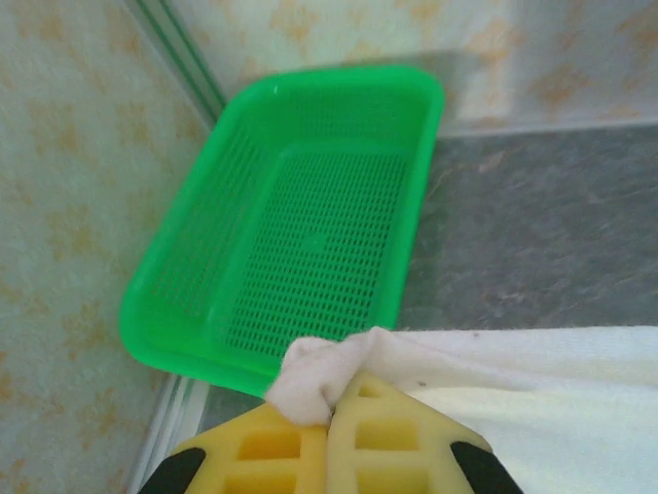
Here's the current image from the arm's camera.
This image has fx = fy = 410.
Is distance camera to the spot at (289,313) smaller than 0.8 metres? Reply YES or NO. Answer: YES
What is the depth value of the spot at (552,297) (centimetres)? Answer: 37.3 centimetres
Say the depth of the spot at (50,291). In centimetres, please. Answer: 35.6 centimetres
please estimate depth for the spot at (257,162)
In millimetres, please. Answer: 540 millimetres
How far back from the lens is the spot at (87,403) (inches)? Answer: 15.4 inches
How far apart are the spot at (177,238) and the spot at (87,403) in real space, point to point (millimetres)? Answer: 183 millimetres
